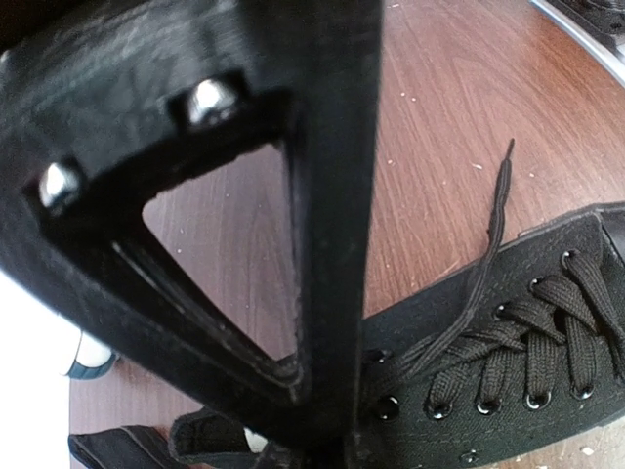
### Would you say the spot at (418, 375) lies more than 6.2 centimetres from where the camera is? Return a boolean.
true

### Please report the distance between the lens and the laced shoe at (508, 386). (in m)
0.084 metres

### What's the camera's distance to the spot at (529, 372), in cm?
8.2 centimetres

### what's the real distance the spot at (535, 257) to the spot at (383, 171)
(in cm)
12.0 centimetres

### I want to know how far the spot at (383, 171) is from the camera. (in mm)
208 millimetres

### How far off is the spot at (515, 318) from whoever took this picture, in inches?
3.8 inches

